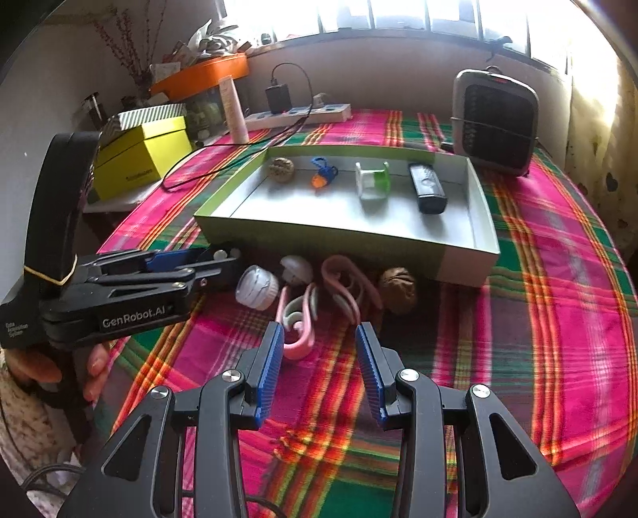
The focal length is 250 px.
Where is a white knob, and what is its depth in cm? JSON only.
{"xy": [295, 270], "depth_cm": 15.8}
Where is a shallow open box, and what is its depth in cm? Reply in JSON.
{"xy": [484, 223], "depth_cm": 15.3}
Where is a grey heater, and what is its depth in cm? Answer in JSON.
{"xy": [495, 121], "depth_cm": 19.5}
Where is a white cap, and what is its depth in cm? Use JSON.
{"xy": [257, 293], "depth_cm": 15.1}
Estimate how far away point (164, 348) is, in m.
0.156
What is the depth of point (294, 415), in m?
0.117
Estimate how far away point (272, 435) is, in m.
0.110
